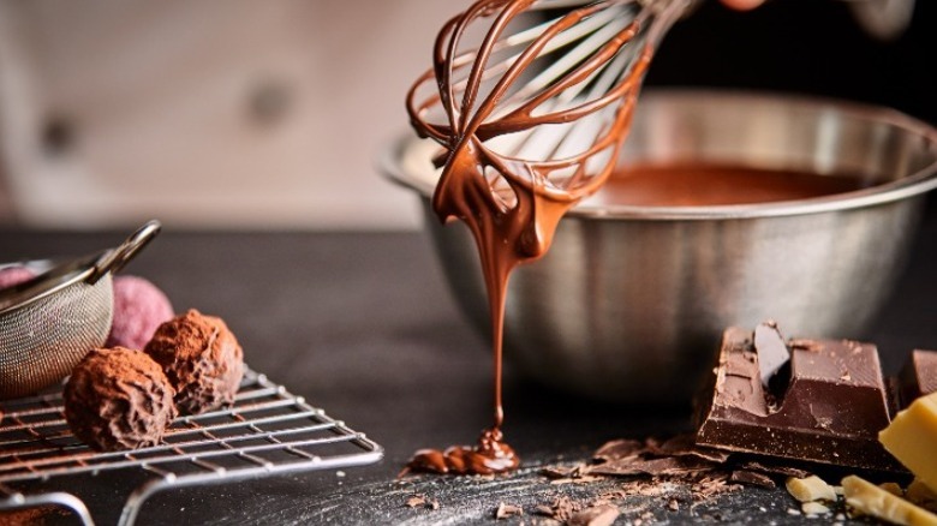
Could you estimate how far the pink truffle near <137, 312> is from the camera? The pink truffle near <137, 312> sits about 46.0 centimeters away.
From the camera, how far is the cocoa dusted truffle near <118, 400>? Looks like 39.3 centimeters.
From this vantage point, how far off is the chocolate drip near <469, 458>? Around 43.2 centimeters.
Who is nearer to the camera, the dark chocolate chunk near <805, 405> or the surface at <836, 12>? I'd say the dark chocolate chunk near <805, 405>.
